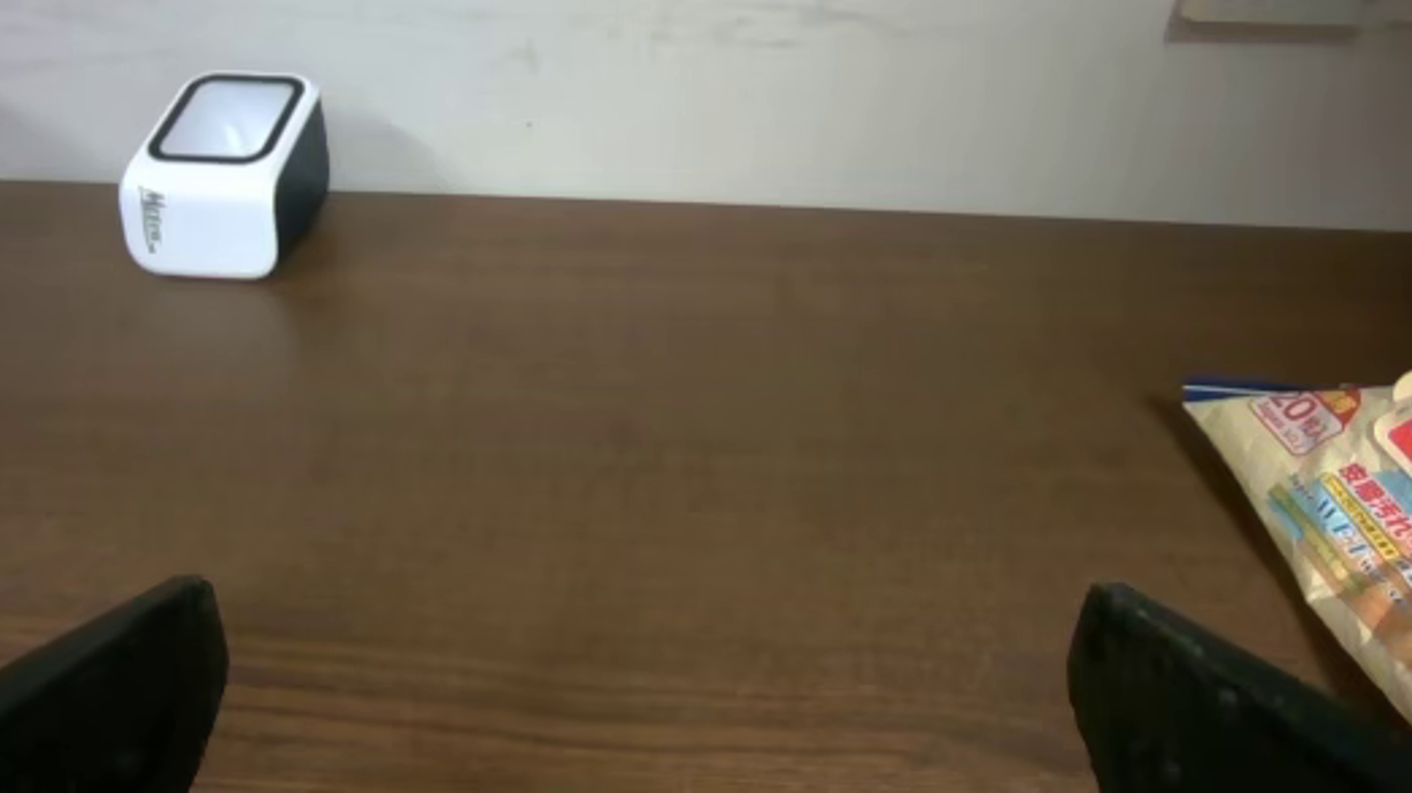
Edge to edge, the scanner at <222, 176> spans 11.9 cm.
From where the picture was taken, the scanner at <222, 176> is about 49.0 cm away.
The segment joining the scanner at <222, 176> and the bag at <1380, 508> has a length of 55.0 cm.
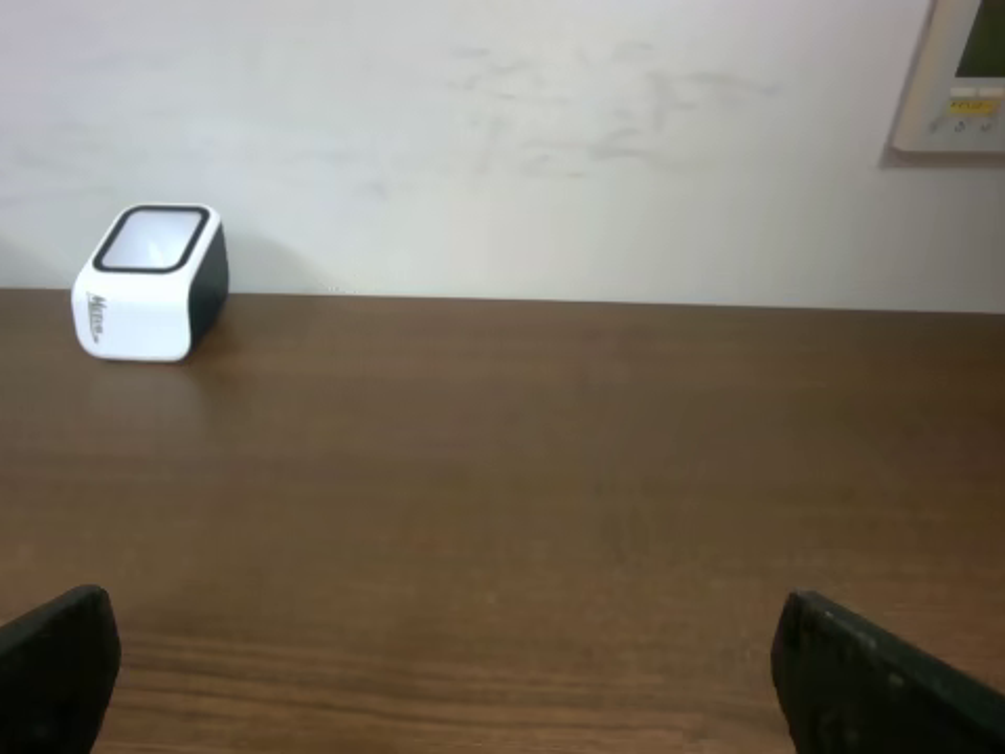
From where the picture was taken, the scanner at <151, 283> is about 49.7 cm away.
